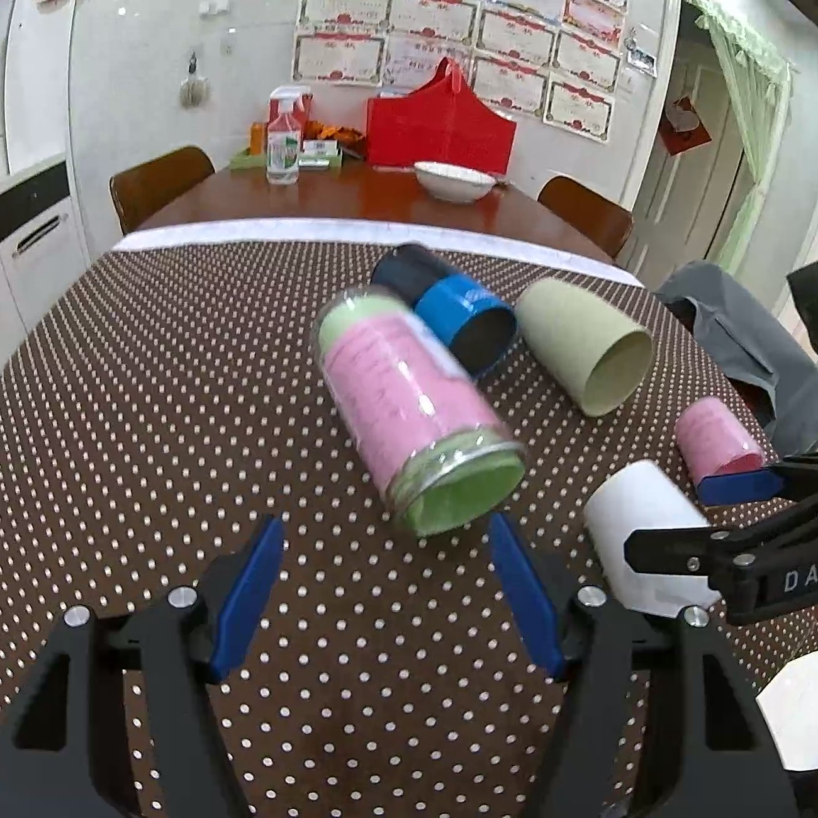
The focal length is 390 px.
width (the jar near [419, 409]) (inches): 2.5
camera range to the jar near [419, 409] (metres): 0.163
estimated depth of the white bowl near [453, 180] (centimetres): 60.8
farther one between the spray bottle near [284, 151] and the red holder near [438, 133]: red holder
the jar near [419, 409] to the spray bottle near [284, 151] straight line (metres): 0.710
